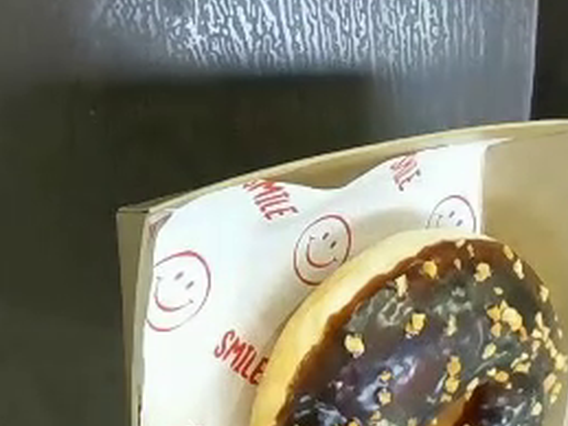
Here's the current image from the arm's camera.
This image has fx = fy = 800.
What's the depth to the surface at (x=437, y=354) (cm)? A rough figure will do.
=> approx. 17cm
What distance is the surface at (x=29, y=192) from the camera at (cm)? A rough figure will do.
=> approx. 24cm
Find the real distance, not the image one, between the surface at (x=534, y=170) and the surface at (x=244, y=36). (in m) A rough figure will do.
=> approx. 0.10m
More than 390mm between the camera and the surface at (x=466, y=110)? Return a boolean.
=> false
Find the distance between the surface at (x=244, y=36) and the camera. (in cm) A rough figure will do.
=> approx. 24cm
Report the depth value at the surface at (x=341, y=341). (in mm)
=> approx. 160mm
